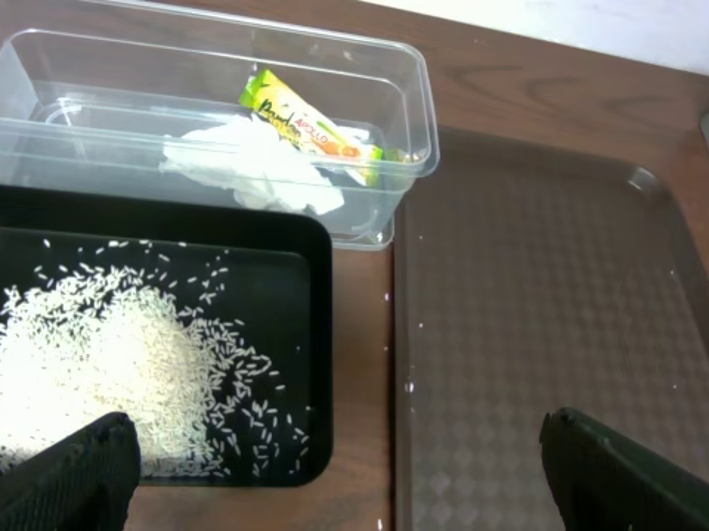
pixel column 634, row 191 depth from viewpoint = 0.508 meters
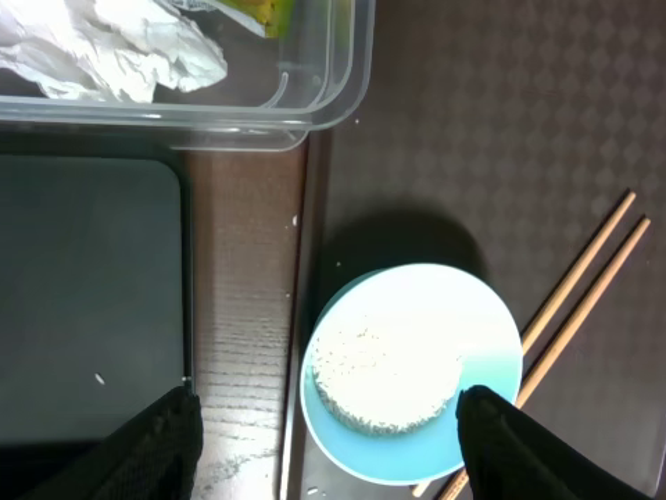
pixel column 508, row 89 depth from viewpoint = 0.266 meters
